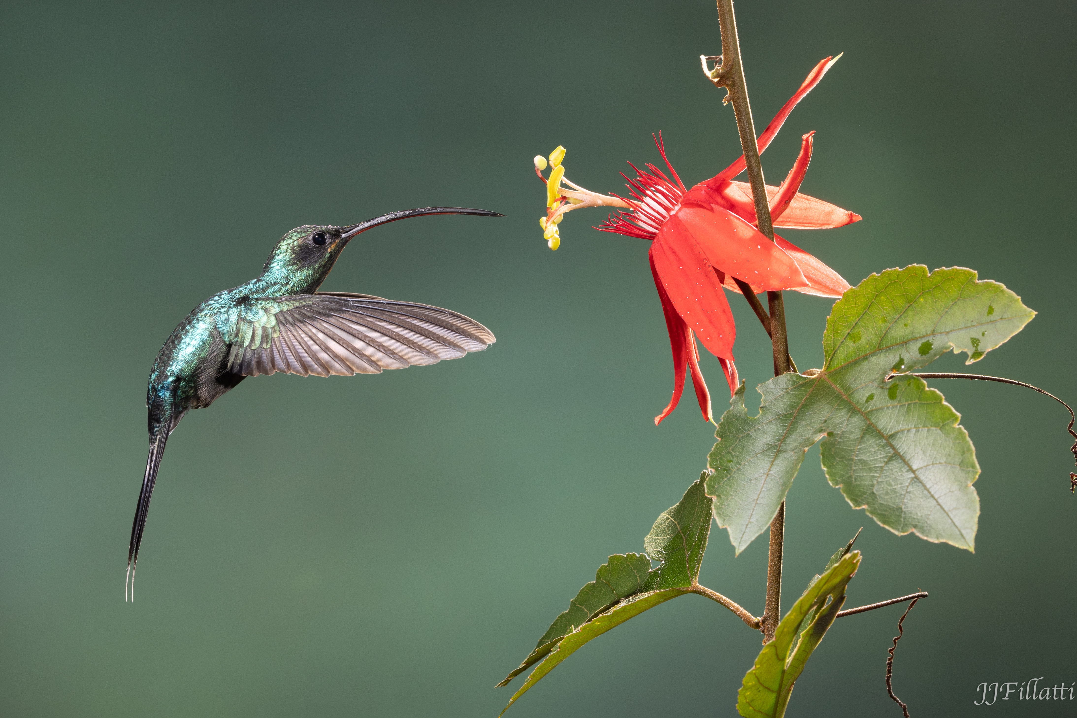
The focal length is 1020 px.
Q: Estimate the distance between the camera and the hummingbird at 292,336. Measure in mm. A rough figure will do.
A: The camera is 251 mm from the hummingbird at 292,336.
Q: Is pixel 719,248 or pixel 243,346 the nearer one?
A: Pretty sure it's pixel 719,248.
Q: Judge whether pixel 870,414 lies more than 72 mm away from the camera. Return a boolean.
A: true
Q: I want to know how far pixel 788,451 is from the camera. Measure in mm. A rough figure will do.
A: Its depth is about 158 mm.
